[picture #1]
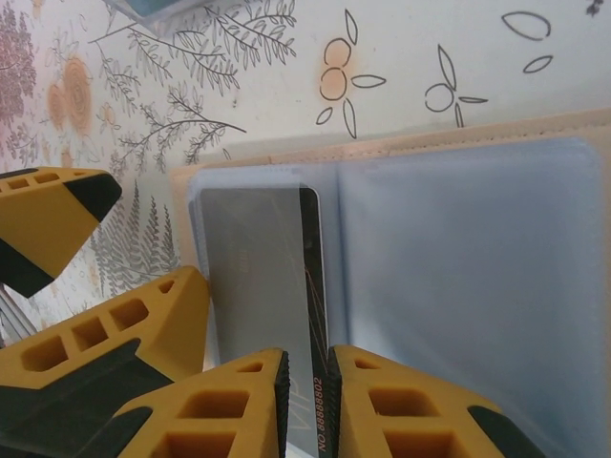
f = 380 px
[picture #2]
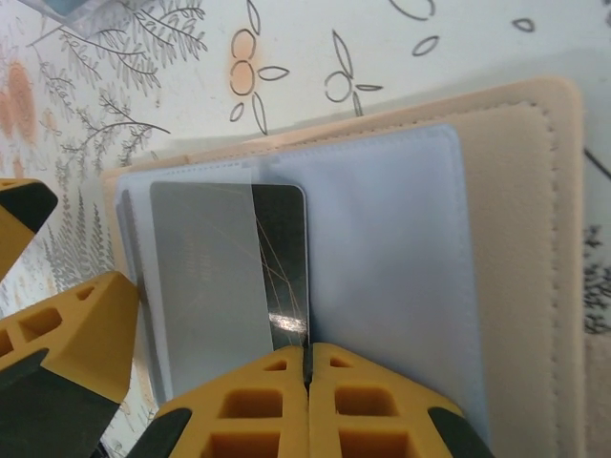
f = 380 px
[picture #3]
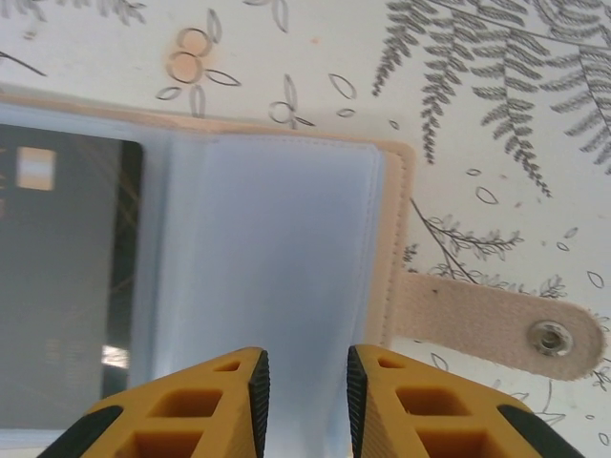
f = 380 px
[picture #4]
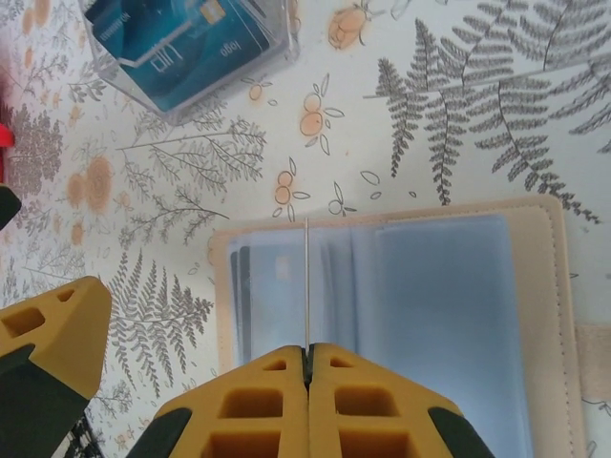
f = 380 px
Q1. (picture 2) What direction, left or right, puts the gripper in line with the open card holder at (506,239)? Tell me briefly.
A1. It's right for the open card holder at (506,239).

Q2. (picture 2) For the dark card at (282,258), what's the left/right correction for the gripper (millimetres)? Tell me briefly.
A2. 7 millimetres left.

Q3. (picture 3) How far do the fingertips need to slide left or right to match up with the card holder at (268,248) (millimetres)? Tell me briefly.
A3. My estimate is 12 millimetres left.

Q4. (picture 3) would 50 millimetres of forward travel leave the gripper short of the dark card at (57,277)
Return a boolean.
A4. False

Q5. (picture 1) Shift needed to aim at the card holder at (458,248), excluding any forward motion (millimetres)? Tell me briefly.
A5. I'd say 36 millimetres right and 28 millimetres up.

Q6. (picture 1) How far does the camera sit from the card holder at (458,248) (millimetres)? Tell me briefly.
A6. About 89 millimetres from the camera.

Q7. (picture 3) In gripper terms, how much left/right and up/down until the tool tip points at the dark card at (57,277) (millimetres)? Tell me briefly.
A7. The move is 73 millimetres left and 11 millimetres up.

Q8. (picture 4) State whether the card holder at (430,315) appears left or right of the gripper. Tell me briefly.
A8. right

